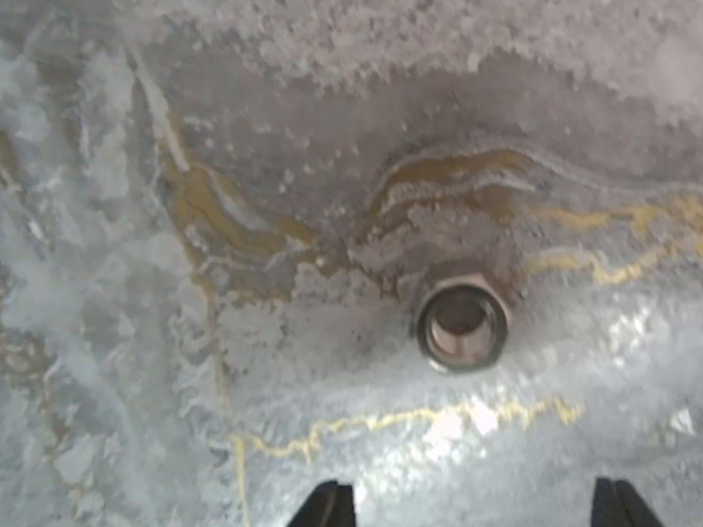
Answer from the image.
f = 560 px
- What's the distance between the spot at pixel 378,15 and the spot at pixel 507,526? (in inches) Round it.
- Roughly 4 in.
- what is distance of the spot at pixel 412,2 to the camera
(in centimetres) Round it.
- Roughly 10 cm from the viewpoint.
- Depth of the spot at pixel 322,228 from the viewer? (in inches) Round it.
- About 5 in.
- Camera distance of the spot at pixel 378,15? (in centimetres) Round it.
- About 10 cm.
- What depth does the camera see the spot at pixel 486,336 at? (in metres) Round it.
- Looks like 0.12 m.
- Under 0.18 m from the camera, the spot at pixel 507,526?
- yes
